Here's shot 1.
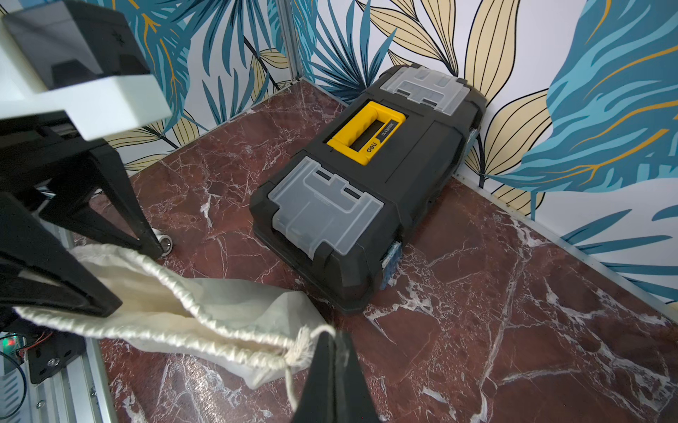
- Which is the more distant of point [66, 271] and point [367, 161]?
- Point [367, 161]
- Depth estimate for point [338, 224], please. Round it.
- ~11 inches
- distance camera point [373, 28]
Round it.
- ~21 inches
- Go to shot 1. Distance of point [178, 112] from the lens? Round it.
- ~26 inches
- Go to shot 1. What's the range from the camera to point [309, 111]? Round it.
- ~27 inches
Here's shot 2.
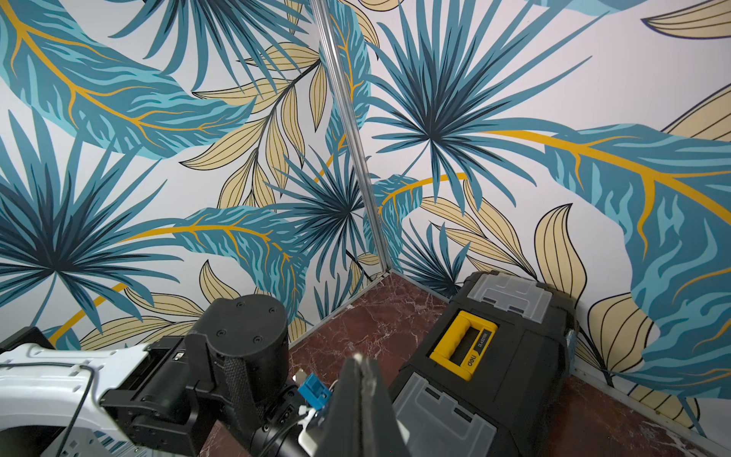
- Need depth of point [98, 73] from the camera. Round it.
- ~20 inches
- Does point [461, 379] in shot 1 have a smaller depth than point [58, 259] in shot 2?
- Yes
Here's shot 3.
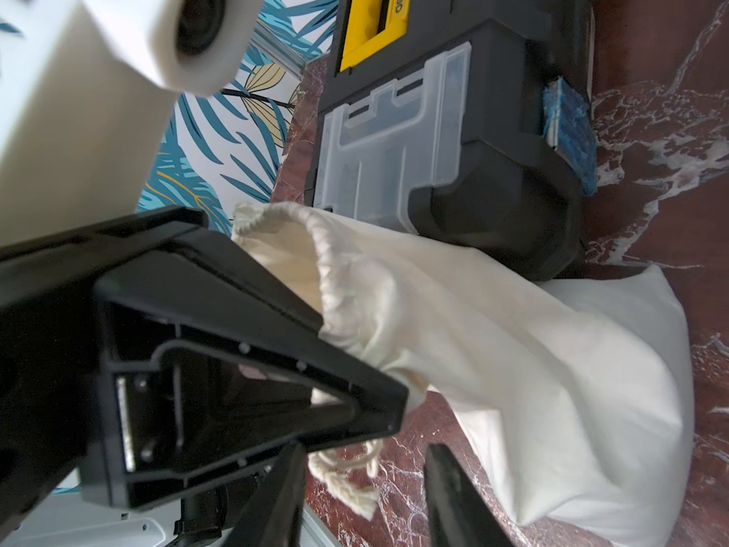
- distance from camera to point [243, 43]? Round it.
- ~3 inches
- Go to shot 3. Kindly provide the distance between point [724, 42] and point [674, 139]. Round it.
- ~3 inches
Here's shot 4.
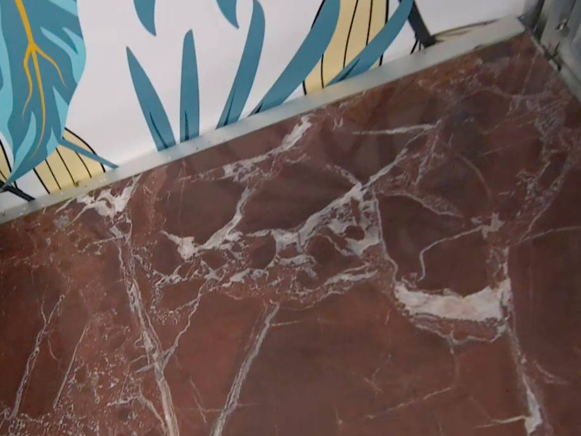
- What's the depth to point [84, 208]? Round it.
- ~16 inches
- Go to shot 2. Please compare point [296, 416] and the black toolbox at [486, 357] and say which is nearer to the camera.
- Point [296, 416]
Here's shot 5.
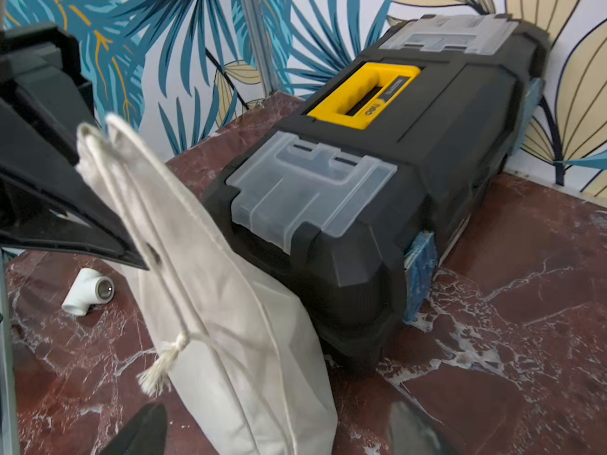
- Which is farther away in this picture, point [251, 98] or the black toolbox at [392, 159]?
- Point [251, 98]
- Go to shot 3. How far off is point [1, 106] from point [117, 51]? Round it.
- ~1 inch
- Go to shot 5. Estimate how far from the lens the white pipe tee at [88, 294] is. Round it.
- ~17 inches
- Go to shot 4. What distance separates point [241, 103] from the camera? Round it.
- ~17 inches
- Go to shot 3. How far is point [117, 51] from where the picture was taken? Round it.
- ~3 inches
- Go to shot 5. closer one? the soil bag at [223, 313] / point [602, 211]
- The soil bag at [223, 313]
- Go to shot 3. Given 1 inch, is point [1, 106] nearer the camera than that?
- No
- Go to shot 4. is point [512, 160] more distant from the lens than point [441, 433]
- Yes
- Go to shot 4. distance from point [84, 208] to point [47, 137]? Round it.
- ~3 inches
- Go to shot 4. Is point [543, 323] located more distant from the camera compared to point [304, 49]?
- No
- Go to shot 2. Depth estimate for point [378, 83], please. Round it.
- ~27 inches
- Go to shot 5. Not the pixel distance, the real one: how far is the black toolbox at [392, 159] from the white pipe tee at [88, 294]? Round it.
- ~18 inches
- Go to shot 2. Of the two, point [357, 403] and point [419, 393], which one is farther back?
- Point [419, 393]
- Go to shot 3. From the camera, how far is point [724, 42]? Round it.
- ~10 inches
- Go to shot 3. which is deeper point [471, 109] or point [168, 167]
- Point [168, 167]
